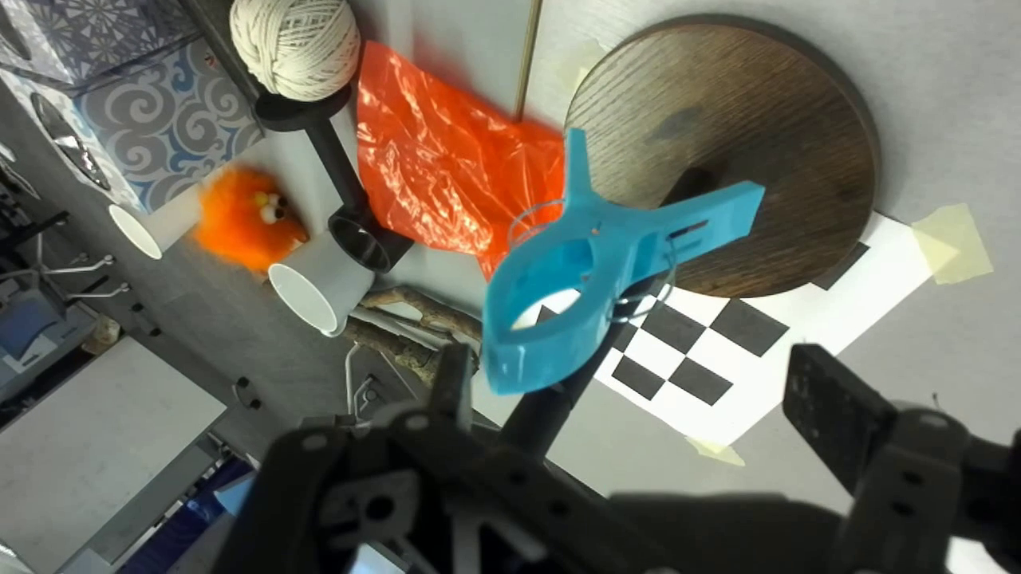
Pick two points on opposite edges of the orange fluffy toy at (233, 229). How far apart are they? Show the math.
Physical size ≈ 9.7 cm
Edge pixels: (208, 250), (280, 194)
Size in pixels = √((280 - 208)² + (250 - 194)²) = 91 px
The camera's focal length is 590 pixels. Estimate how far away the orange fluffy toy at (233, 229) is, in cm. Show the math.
Distance from the camera = focal length · physical size / size in pixels = 590 · 9.7 / 91 = 62.9 cm
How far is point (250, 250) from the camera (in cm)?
61.1
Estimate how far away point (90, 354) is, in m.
4.981
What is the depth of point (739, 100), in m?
0.277
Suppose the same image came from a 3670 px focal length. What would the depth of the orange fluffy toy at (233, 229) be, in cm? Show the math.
Distance from the camera = focal length · physical size / size in pixels = 3670 · 9.7 / 91 = 391.2 cm
